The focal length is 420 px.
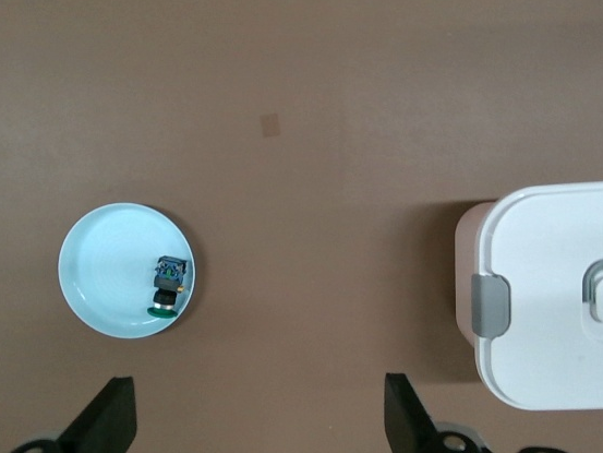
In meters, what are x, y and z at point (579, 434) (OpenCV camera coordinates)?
(0.402, 0.301, 0.621)

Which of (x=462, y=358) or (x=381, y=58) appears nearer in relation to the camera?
(x=381, y=58)

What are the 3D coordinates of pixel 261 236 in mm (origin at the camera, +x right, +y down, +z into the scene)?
(-56, 13, 580)

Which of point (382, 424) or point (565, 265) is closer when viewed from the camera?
point (565, 265)

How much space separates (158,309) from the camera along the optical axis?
0.559 meters

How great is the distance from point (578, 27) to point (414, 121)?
0.246m

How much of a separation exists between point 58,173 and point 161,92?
0.593ft

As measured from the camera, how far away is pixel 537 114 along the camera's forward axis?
572 millimetres

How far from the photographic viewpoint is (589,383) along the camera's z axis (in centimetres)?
45.1

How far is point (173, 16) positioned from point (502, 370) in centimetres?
57.9

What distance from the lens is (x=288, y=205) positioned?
1.892 ft

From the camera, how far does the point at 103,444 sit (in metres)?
0.122

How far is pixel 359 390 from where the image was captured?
0.606m

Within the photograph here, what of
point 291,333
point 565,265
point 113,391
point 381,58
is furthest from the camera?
point 291,333

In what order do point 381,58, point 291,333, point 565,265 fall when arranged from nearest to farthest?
point 565,265 < point 381,58 < point 291,333

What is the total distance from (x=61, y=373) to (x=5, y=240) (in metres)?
0.204

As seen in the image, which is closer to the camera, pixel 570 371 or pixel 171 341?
pixel 570 371

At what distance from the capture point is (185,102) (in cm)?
55.9

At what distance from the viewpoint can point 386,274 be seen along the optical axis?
590 mm

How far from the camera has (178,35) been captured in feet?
1.803

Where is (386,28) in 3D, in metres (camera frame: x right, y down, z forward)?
(0.112, -0.260, 0.555)

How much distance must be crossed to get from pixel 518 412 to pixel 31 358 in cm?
70.4

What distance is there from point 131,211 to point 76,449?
19.48 inches
